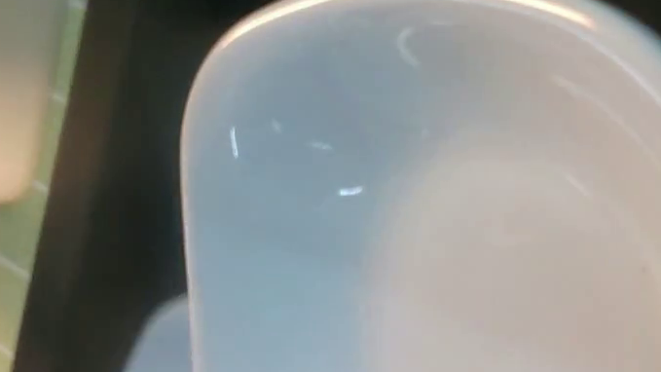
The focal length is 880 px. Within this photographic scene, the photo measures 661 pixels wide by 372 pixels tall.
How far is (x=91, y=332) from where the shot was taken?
1.104ft

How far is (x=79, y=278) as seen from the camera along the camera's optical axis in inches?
12.87

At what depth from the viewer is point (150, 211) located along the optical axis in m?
0.33

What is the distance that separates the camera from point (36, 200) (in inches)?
15.57

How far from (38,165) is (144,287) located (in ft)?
0.29

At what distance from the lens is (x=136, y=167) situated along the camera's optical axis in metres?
0.32

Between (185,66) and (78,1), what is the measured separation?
82mm

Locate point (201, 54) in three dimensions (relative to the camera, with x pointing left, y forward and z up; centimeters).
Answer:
(4.5, 31.9, 4.6)

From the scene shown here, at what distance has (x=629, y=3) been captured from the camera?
0.23m

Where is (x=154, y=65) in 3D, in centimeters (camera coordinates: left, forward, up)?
(6.0, 31.2, 4.1)

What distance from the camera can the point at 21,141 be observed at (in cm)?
38.0

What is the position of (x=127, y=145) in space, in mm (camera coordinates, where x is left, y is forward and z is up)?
(71, 317, 14)

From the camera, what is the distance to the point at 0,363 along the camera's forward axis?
0.42 meters

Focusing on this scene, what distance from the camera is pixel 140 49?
30.7cm
